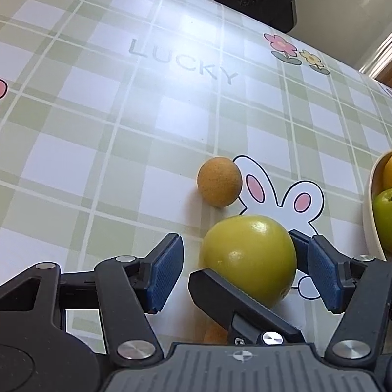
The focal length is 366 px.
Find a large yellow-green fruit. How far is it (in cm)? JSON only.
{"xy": [250, 259], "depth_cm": 14.1}
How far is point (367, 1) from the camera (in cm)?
113.9
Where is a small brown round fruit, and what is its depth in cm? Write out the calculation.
Pixel: (219, 181)
Edge pixels: (210, 158), (229, 205)
Size in pixels = sqrt((229 - 210)^2 + (205 - 158)^2) = 51 px
Real size ≈ 2.8 cm
Distance = focal length * real size / size in pixels = 366 * 2.8 / 51 = 20.1 cm
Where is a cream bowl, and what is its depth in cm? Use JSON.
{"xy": [371, 217], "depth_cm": 22.6}
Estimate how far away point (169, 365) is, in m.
0.056
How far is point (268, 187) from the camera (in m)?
0.237
